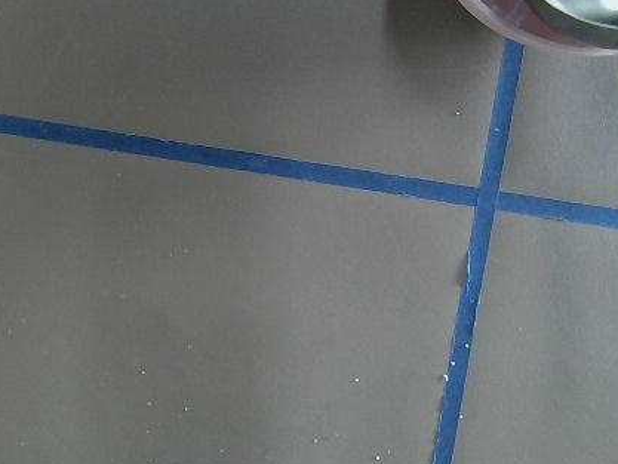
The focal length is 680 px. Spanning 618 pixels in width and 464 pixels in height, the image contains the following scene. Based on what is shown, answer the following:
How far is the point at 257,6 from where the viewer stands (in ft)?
1.14

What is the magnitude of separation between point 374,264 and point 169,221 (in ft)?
0.36

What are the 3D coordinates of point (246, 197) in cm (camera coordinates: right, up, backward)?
(-3.2, 1.8, -35.5)

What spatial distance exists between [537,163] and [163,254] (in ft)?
0.65

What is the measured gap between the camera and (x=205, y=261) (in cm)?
35.8

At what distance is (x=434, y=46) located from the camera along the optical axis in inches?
13.64

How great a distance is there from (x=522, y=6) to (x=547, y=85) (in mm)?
80

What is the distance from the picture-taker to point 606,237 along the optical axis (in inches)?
13.93

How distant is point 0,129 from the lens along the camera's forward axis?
1.163 ft

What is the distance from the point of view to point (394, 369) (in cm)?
36.1

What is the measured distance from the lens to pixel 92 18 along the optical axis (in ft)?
1.14

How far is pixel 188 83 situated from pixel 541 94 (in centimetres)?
18.1

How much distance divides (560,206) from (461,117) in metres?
0.07

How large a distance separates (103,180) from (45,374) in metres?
0.11

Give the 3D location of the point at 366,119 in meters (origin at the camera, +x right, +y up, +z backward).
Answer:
(0.030, 0.058, -0.350)

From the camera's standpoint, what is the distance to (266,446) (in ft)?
1.20

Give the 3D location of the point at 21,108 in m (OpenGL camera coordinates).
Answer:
(-0.150, 0.064, -0.353)

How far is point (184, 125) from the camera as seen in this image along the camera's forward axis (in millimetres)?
352
